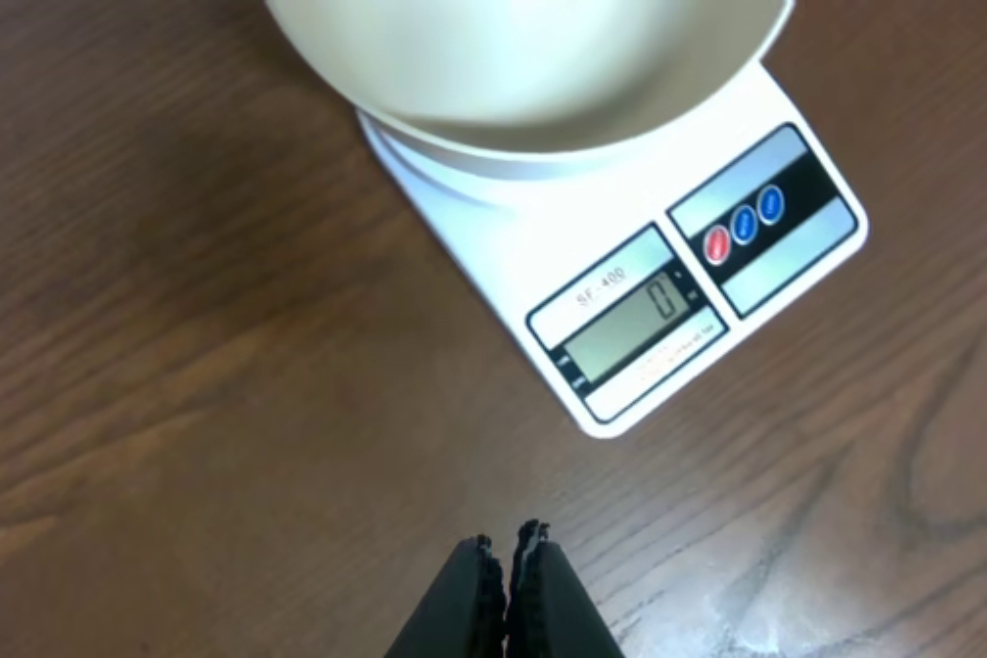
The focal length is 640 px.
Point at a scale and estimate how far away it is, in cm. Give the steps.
Position in the image: (635, 257)
Opposite edges: (477, 286), (764, 69)
Span in pixels = √((764 - 477)² + (286 - 69)²) = 360 px
Physical span ≈ 15.2 cm
Distance from the camera = focal length × physical span / span in pixels = 640 × 15.2 / 360 = 27.0 cm
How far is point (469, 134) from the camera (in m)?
0.235
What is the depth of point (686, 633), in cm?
26.4
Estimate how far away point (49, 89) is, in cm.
27.8
